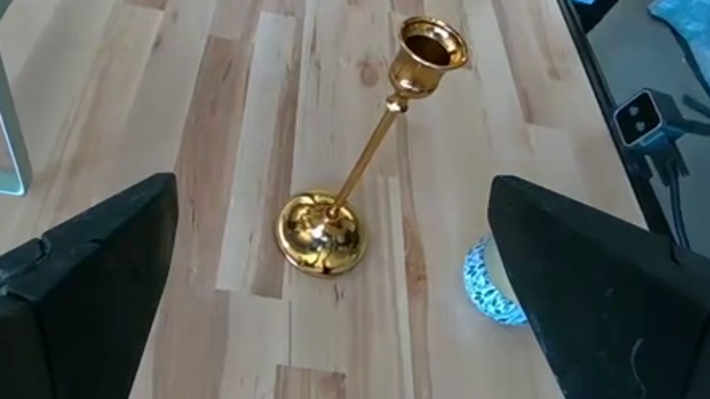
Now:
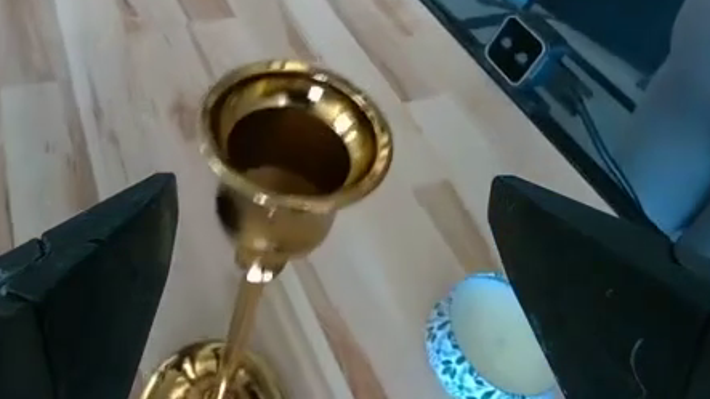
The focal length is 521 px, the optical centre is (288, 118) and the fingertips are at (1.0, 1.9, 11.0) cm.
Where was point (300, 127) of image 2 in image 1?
[433, 48]
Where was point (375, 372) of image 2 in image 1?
[425, 259]
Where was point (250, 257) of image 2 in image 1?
[390, 98]
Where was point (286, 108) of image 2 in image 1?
[431, 38]
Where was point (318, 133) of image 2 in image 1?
[439, 51]
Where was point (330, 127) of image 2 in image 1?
[446, 49]
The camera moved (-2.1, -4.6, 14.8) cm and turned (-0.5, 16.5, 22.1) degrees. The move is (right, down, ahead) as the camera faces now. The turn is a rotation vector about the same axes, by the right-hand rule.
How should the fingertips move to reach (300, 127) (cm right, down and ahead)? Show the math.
In image 1: (433, 48)
Lens distortion: small
With the camera's turn undone = (433, 48) rotated by (0.5, -16.5, -22.1) degrees = (247, 26)
Shift in y = 26 - 127 = -101 px
Pixels from centre = 26 - 118 = -92 px
Depth = (focal length × move down - pixels from centre × move ahead) / shift = (521 × (-4.6) - (-92) × 14.8) / (-101) = (-2396.6 - (-1361.6)) / (-101) = -1035 / (-101) = 10.2 cm
Right of the camera = (x - centre x) × depth / focal length = (300 - 288) × 10.2 / 521 = 0.2 cm
Down from the camera = (y - centre y) × depth / focal length = (127 - 118) × 10.2 / 521 = 0.2 cm
From the fingertips = (right, down, depth) - fingertips = (0.2, 0.2, 10.2) - (1.0, 1.9, 11.0) = (-0.8, -1.7, -0.8) cm
Between the fingers? no
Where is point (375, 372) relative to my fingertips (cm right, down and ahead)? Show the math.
In image 1: (425, 259)
Lens distortion: small
With the camera's turn undone = (425, 259) rotated by (0.5, -16.5, -22.1) degrees = (315, 217)
Shift in y = 217 - 372 = -155 px
Pixels from centre = 217 - 118 = 99 px
Depth = (focal length × move down - pixels from centre × move ahead) / shift = (521 × (-4.6) - 99 × 14.8) / (-155) = (-2396.6 - 1465.2) / (-155) = -3861.8 / (-155) = 24.9 cm
Right of the camera = (x - centre x) × depth / focal length = (375 - 288) × 24.9 / 521 = 4.2 cm
Down from the camera = (y - centre y) × depth / focal length = (372 - 118) × 24.9 / 521 = 12.1 cm
From the fingertips = (right, down, depth) - fingertips = (4.2, 12.1, 24.9) - (1.0, 1.9, 11.0) = (3.2, 10.2, 13.9) cm
Between the fingers? no
